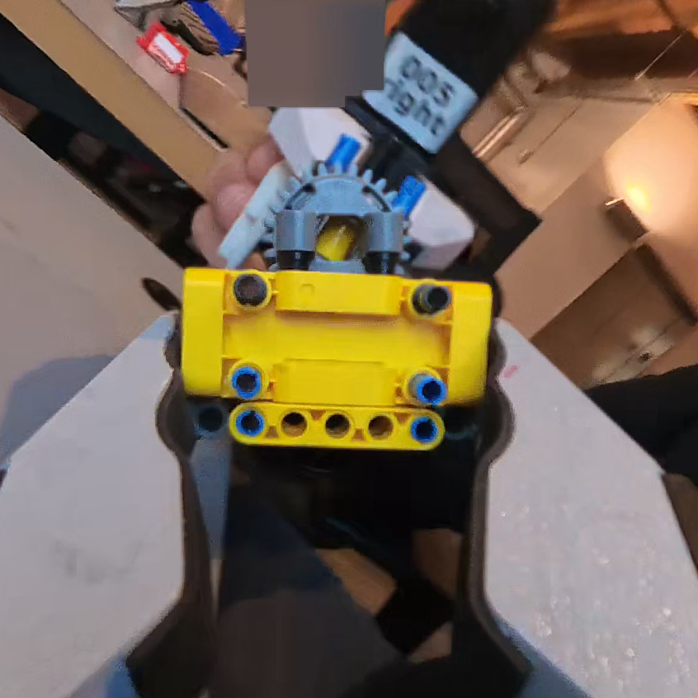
> I'd like to know the distance between point (250, 129) and point (365, 218). In mm, please. Just the number.
472
> Where along the depth axis is point (87, 333), counting from the camera? In mm, please. Just the number.
307
> Please tell me the depth of point (74, 460) as seen from the camera. In mm, please. Just the number.
91
> Estimate the distance from the camera to point (243, 411). In mm, please. Just the number.
126
> Estimate how far from the lens point (289, 257) is. In mm, please. Just the number.
136
> How much farther into the scene does point (250, 129) lie than point (365, 218)? In mm, please. Just the number.
436
> From where this photo was taken, how far away is point (544, 515)? In mm, please. Just the number.
83
